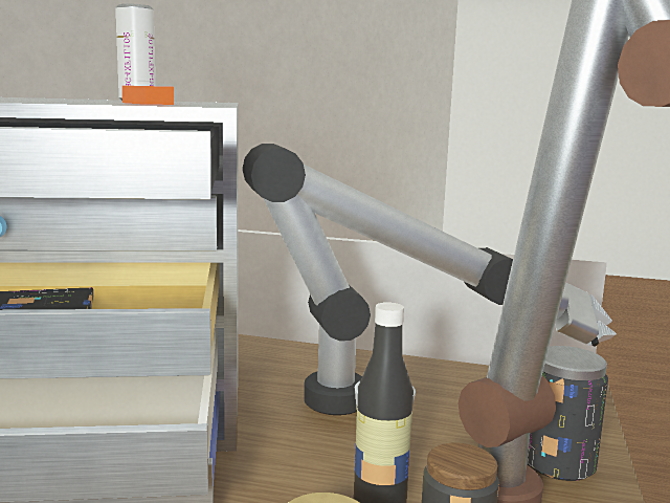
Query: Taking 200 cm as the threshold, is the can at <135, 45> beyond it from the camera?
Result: No.
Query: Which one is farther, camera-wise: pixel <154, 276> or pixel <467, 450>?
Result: Pixel <154, 276>.
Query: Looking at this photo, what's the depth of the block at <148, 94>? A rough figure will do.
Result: 86 cm.
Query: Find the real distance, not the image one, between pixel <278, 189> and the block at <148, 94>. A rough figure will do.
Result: 20 cm.
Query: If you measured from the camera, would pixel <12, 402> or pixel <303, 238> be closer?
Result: Pixel <12, 402>.
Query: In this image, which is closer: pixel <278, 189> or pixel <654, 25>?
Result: Pixel <654, 25>.
